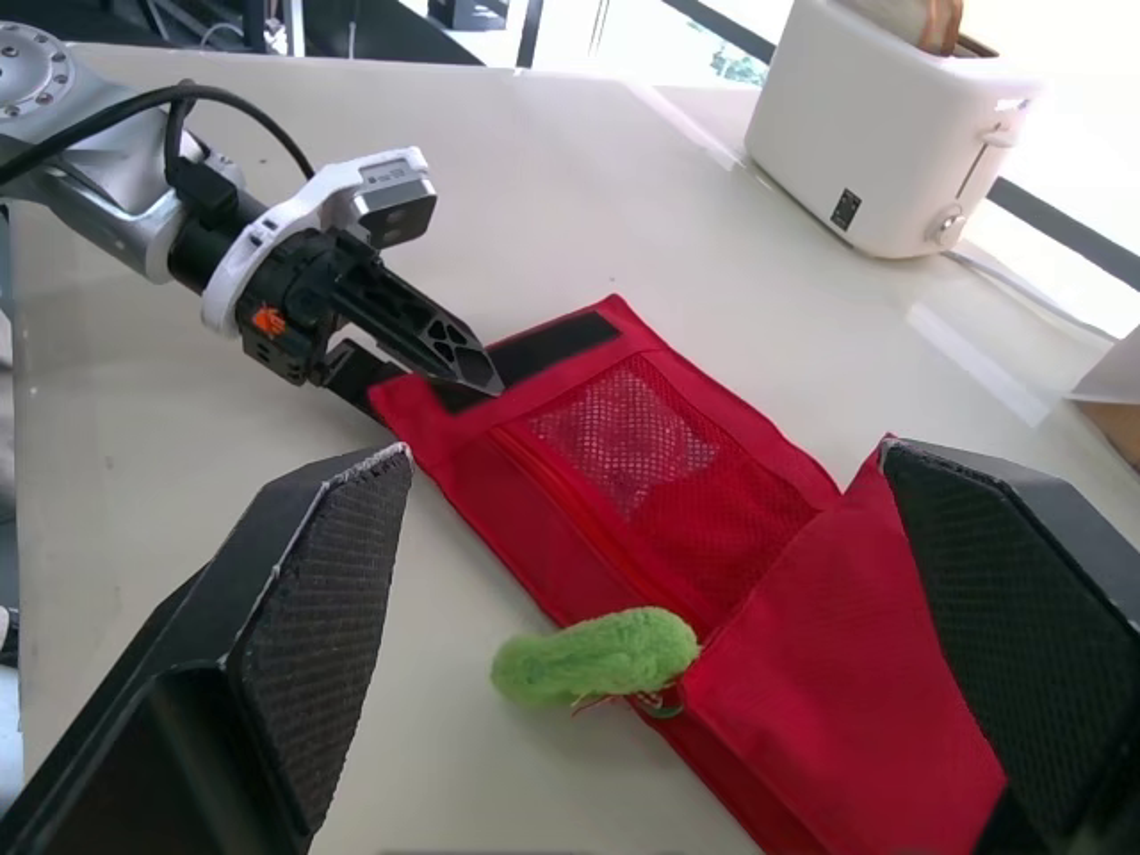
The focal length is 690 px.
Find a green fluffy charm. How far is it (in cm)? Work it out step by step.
Location: (631, 651)
Edge pixels: (492, 680), (695, 640)
Span in the image = sqrt((695 - 492)**2 + (680 - 640)**2) = 207 px
Actual span ~ 7.4 cm
Depth = focal length * actual span / span in the image = 690 * 7.4 / 207 = 24.7 cm
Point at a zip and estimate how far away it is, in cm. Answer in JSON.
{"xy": [537, 467], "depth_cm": 32.0}
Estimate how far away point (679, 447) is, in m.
0.353
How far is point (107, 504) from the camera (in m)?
0.276
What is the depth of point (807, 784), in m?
0.226
